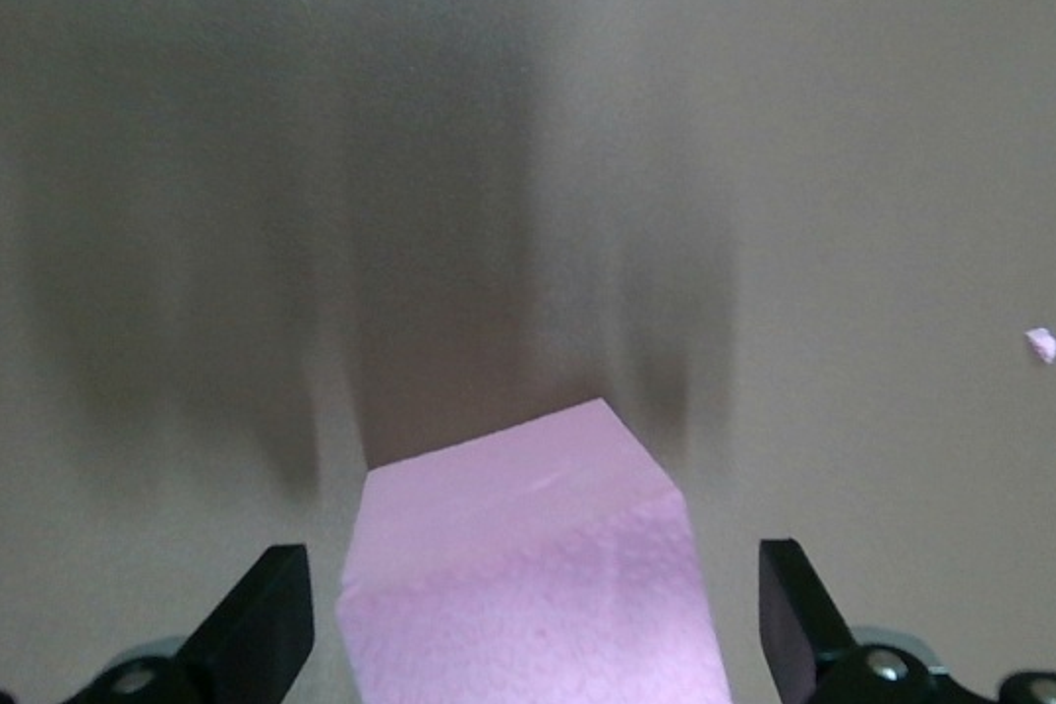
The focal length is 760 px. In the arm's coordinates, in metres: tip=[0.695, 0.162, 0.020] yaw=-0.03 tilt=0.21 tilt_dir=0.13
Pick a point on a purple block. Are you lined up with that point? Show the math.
Purple block: pixel (524, 600)
Going straight down, the gripper lands at: (536, 551)
Offset right in the image ≈ -0.007 m
Offset up in the image ≈ 0.009 m, after correcting for the viewing angle (in raw pixels, the point is below the landing spot)
Image right, in the arm's axes = (cos(yaw), sin(yaw)) = (cos(-0.03), sin(-0.03)) = (1.000, -0.030)
Image up, in the arm's axes = (-sin(yaw), cos(yaw)) = (0.030, 1.000)
Move = offset right * image right + offset up * image up = -0.007 * (1.000, -0.030) + 0.009 * (0.030, 1.000) = (-0.007, 0.009) m
Goal = tip + move = (0.695, 0.162) + (-0.007, 0.009) = (0.688, 0.171) m
Length of the move = sqrt((-0.007)^2 + 0.009^2) = 0.011 m
Lined up (within 0.02 m)? 0.011 < 0.02, so yes
